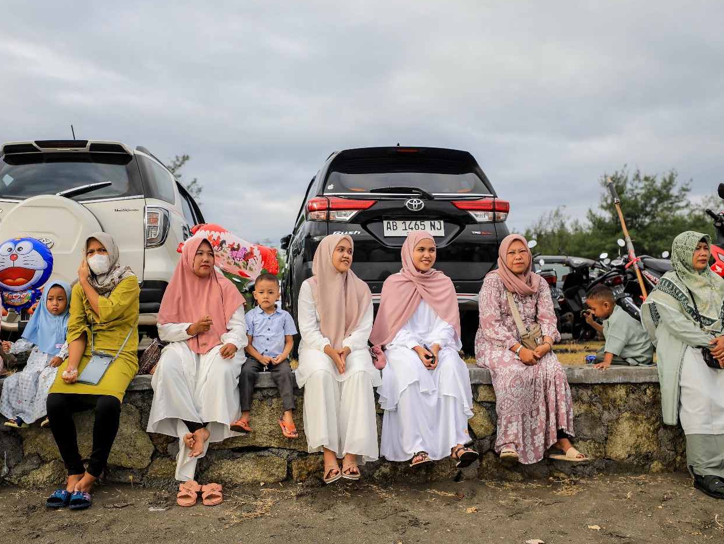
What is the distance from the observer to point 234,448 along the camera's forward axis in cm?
360

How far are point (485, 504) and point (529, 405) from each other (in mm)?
690

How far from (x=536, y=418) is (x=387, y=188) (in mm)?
2063

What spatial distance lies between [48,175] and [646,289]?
6.54m

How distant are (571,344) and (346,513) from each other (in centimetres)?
540

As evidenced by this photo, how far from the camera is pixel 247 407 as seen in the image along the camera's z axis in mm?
3560

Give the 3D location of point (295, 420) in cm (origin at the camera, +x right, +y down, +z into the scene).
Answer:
(-41, 92, 367)

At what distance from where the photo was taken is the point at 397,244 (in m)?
4.61

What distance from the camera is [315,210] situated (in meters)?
4.63

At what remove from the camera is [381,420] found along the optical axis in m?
3.76

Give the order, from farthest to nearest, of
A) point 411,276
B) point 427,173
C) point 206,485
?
point 427,173 > point 411,276 > point 206,485

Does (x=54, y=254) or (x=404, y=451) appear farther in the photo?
(x=54, y=254)

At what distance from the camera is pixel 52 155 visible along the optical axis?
498cm

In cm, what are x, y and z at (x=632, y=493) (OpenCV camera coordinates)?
(158, 130, 354)

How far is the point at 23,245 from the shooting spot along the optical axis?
404 cm

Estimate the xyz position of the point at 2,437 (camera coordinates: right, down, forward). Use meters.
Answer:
(-2.19, 1.01, 3.53)

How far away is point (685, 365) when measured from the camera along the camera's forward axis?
12.4ft

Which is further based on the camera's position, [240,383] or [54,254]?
[54,254]

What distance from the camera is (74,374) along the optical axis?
3.31 metres

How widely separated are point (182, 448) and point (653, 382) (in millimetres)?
3062

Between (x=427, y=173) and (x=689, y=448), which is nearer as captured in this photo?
(x=689, y=448)

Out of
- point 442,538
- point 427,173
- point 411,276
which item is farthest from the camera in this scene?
point 427,173

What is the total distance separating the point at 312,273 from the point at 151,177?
1.76 meters
